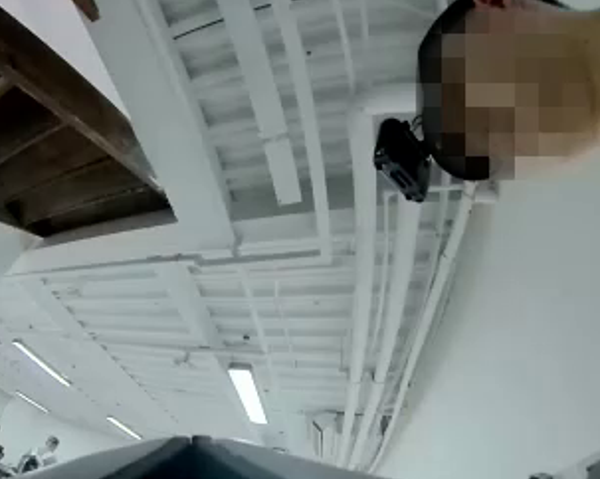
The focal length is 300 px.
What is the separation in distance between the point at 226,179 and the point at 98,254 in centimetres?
95.8

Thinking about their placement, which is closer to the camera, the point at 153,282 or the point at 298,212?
the point at 298,212

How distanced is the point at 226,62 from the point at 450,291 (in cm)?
167.9

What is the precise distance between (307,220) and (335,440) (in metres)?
2.971

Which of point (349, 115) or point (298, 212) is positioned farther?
point (298, 212)

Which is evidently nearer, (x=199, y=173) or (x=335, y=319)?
(x=199, y=173)

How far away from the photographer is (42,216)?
142.4 centimetres

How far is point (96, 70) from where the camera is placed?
0.943 metres

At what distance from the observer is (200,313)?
2109mm

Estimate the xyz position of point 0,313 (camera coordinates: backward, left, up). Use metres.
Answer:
(-2.519, 3.841, -0.859)

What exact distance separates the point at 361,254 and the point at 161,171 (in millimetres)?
960

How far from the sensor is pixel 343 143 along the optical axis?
4.771 ft

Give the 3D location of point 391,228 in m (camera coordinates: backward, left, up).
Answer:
(-1.488, -0.425, 0.055)

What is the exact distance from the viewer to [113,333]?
260.3 centimetres

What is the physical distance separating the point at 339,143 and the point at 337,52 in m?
0.393

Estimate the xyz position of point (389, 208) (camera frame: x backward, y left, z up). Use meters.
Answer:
(-1.414, -0.394, 0.138)

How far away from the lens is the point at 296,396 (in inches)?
116.87

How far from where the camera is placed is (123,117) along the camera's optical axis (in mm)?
1074

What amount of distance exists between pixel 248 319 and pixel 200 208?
118.5 centimetres

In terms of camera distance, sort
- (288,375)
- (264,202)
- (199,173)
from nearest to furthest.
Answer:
1. (199,173)
2. (264,202)
3. (288,375)

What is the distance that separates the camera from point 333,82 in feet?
4.248

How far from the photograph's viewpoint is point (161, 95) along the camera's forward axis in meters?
1.065

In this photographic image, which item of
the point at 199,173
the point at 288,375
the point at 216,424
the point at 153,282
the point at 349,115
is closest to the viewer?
the point at 349,115
